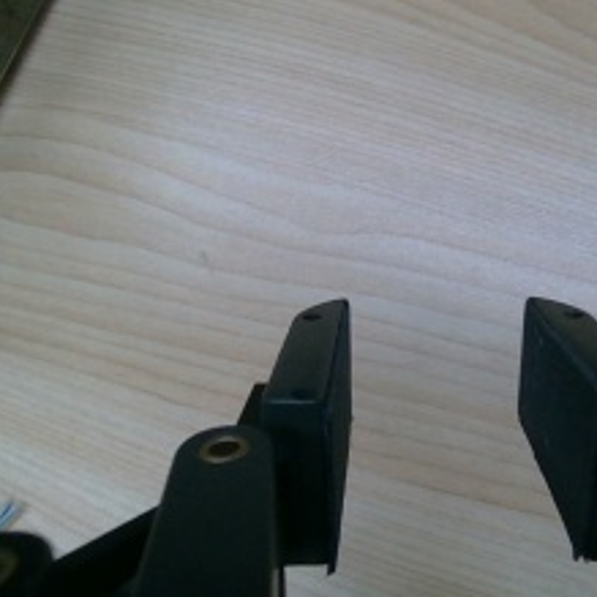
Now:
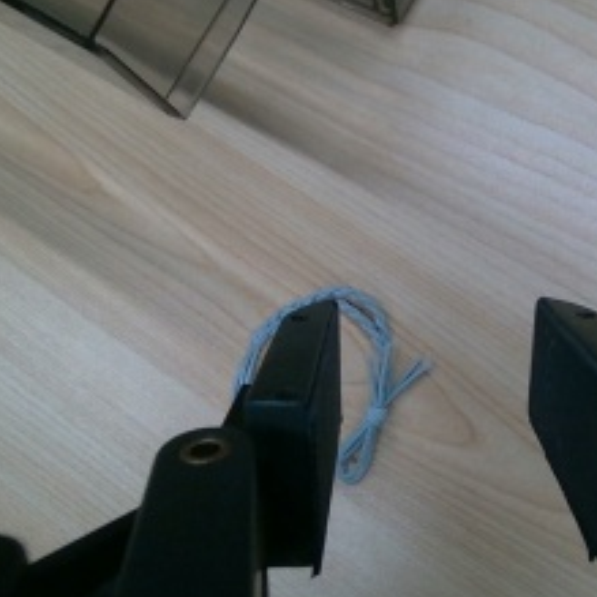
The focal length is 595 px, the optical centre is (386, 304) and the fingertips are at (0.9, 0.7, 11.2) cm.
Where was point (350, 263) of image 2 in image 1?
out of view
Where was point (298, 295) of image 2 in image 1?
out of view
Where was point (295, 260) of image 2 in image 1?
out of view
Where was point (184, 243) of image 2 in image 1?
out of view
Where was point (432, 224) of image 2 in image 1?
[11, 360]
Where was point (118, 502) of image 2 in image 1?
out of view
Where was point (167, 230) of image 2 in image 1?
out of view
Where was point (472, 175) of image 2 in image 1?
[48, 303]
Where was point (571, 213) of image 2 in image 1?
[146, 319]
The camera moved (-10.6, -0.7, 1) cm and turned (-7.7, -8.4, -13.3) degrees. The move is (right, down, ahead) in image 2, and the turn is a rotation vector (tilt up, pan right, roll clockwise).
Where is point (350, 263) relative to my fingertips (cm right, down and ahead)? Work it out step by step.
Match in image 1: out of view, so can't triangulate
Depth by eye ~ 19.6 cm
Right of the camera = (x - centre x) * depth / focal length = (350 - 386) * 19.6 / 595 = -1.2 cm
Down from the camera = (y - centre y) * depth / focal length = (263 - 304) * 19.6 / 595 = -1.4 cm
Offset = (right, down, depth) - fingertips = (-1.2, -1.4, 19.6) - (0.9, 0.7, 11.2) = (-2.1, -2.1, 8.4) cm
Would closing now pinch that exact spot? no
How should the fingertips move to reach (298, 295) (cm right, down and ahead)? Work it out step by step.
Match in image 1: out of view, so can't triangulate
Depth by eye ~ 19.6 cm
Right of the camera = (x - centre x) * depth / focal length = (298 - 386) * 19.6 / 595 = -2.9 cm
Down from the camera = (y - centre y) * depth / focal length = (295 - 304) * 19.6 / 595 = -0.3 cm
Offset = (right, down, depth) - fingertips = (-2.9, -0.3, 19.6) - (0.9, 0.7, 11.2) = (-3.8, -1.0, 8.4) cm
Would closing now pinch that exact spot? no
